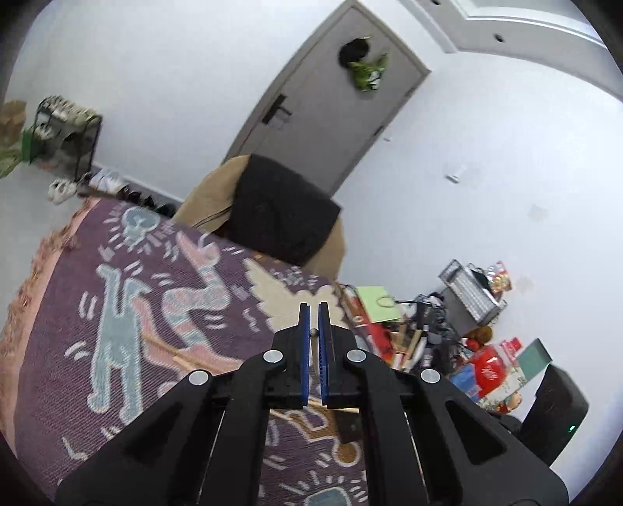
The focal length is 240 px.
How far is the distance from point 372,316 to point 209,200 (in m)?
0.545

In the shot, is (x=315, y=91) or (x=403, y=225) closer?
(x=403, y=225)

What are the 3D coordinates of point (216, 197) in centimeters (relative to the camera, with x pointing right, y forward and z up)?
(-23.4, 55.2, 12.8)

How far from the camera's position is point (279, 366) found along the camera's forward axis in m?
0.073

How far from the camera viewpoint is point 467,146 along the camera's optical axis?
3.253 ft

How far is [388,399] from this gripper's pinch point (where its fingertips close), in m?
0.079

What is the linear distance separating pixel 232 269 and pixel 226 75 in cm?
135.2

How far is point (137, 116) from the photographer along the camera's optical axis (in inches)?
42.43

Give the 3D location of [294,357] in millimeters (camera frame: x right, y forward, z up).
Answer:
(-6, 80, -39)

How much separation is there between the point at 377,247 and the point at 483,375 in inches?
41.59

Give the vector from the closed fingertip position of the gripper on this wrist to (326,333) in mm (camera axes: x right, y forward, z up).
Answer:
(6, -36, 0)

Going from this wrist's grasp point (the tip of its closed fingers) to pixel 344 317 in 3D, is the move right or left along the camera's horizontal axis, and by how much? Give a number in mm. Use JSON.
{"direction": "right", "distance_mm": 82}

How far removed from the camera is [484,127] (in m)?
0.911

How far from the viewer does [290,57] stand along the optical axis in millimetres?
1152

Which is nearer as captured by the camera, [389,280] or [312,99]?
[389,280]

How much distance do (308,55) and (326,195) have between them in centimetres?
117.3

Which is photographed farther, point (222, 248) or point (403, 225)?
point (403, 225)

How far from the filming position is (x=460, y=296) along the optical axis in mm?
706

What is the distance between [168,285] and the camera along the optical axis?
1.095 feet

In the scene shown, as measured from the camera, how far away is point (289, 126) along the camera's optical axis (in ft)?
4.831

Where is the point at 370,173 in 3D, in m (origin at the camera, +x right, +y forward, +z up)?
(0.417, 1.614, 0.539)

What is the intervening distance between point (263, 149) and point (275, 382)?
5.450 feet

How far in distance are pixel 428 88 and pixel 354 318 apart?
68.94 inches

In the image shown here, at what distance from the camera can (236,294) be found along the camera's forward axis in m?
0.420

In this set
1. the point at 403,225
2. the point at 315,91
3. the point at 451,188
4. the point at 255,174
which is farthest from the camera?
the point at 315,91

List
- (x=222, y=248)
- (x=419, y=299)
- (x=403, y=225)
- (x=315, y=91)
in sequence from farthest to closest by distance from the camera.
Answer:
(x=315, y=91), (x=403, y=225), (x=419, y=299), (x=222, y=248)

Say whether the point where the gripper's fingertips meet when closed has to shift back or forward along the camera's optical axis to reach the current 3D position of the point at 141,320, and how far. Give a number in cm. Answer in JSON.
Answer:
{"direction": "forward", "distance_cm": 12.7}
